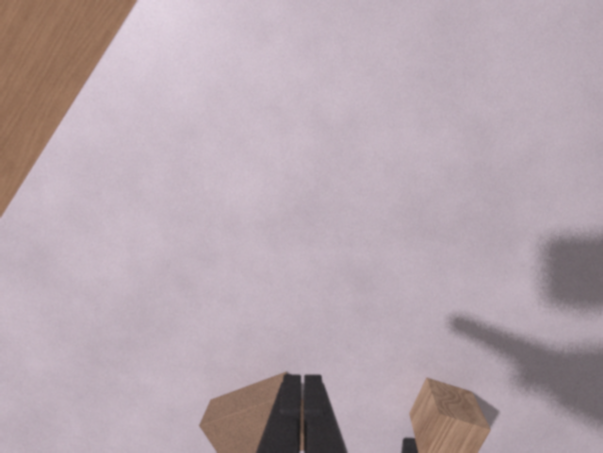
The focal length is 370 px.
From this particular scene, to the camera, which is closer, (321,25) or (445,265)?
(321,25)

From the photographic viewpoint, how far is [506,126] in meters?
0.22

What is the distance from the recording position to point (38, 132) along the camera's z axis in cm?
115.6

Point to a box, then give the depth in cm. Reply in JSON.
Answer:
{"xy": [242, 416], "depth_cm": 26.2}

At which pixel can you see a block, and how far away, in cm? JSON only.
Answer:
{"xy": [448, 419], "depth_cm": 23.8}

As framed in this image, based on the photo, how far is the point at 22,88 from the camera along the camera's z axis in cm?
112.1

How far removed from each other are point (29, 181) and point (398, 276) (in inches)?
10.41

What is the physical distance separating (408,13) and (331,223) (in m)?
0.13

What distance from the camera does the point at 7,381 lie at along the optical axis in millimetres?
308

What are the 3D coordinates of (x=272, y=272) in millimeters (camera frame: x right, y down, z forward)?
(-20, 32, 258)

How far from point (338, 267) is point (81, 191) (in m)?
0.19

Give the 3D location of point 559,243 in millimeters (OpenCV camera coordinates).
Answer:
(165, 11, 234)

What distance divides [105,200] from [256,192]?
10.7 centimetres

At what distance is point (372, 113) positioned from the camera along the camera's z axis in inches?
8.76

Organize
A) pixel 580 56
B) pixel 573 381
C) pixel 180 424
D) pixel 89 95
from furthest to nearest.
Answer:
pixel 180 424 → pixel 573 381 → pixel 89 95 → pixel 580 56

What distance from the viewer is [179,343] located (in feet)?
0.93

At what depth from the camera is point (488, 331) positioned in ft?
0.84

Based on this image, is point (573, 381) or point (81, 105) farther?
point (573, 381)

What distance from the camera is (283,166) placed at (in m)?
0.24
